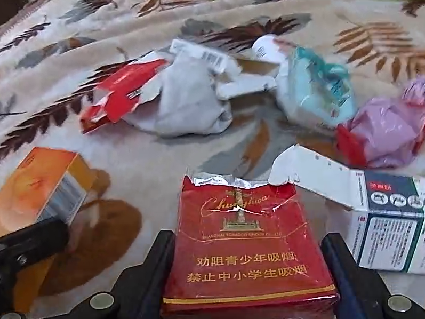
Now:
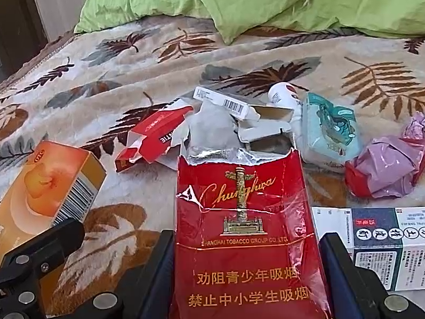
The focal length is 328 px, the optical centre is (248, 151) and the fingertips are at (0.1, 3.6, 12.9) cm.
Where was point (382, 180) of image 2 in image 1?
[380, 147]
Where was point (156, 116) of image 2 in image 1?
[125, 69]
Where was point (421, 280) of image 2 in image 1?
out of view
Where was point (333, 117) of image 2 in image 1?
[325, 74]
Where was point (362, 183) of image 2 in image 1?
[357, 150]
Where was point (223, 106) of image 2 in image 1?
[200, 59]
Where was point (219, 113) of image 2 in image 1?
[195, 66]
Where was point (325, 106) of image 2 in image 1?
[316, 62]
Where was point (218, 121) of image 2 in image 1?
[194, 76]
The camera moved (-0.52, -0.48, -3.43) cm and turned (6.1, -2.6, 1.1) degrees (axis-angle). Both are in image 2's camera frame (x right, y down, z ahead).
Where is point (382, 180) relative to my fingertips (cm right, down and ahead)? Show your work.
Same point in image 1: (380, 147)
Lens distortion: too large to triangulate
Estimated depth ~ 22.4 cm
Right of the camera ~ 9.8 cm
Down from the camera ~ 2.1 cm
From the fingertips = (right, down, depth) - fingertips = (9.8, 2.1, 22.4) - (0.1, 3.6, 12.9) = (9.7, -1.5, 9.5) cm
Is that point where the fingertips would close? no
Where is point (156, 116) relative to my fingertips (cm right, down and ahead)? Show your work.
Same point in image 1: (125, 69)
Lens distortion: too large to triangulate
Estimated depth ~ 29.6 cm
Right of the camera ~ -8.5 cm
Down from the camera ~ -3.3 cm
From the fingertips = (right, down, depth) - fingertips = (-8.5, -3.3, 29.6) - (0.1, 3.6, 12.9) = (-8.6, -6.9, 16.7) cm
Is that point where the fingertips would close? no
